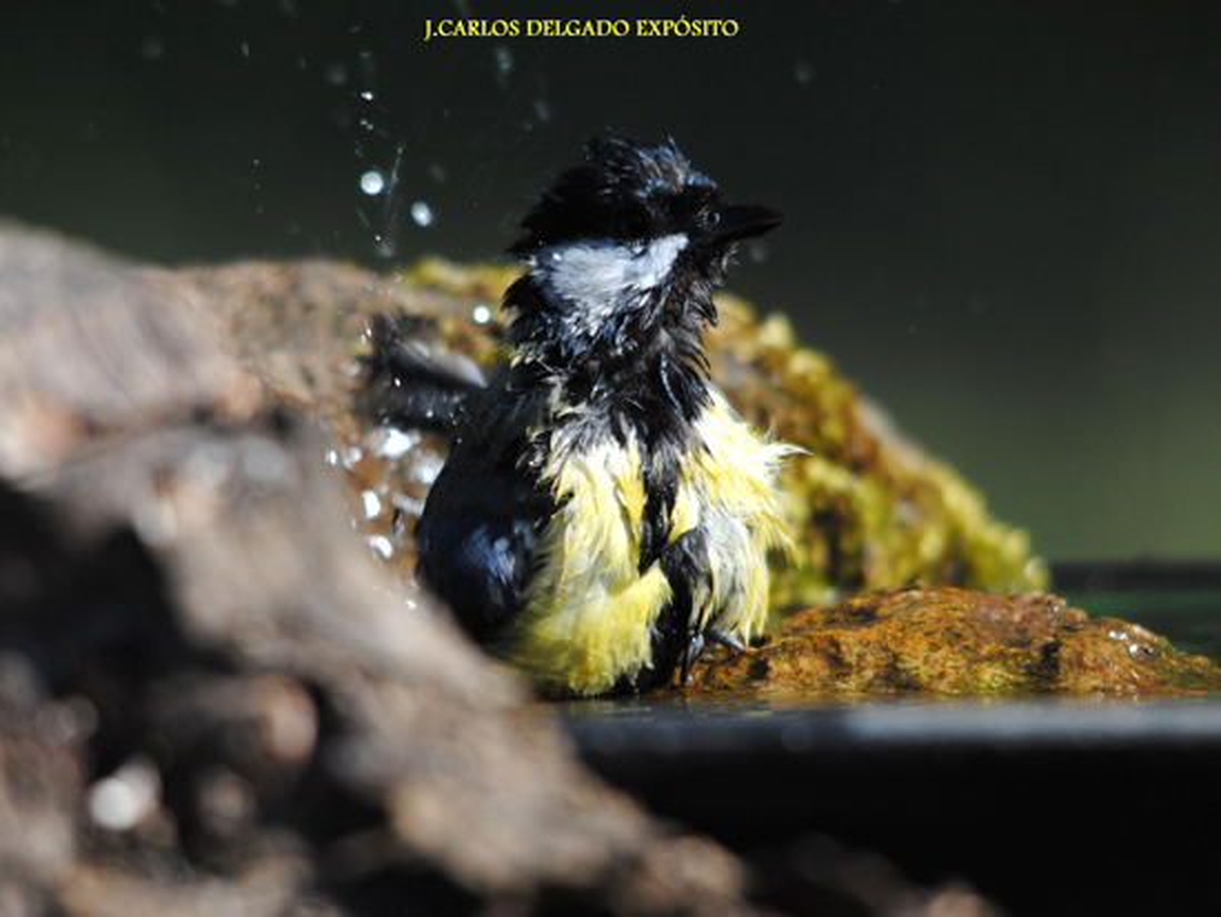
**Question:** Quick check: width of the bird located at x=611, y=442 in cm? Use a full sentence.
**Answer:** To fit around the bird located at x=611, y=442, the fingers should spread 6.0 centimetres.

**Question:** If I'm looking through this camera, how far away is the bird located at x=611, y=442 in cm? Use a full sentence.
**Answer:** The estimated depth of the bird located at x=611, y=442 from the camera is 24.7 centimetres.

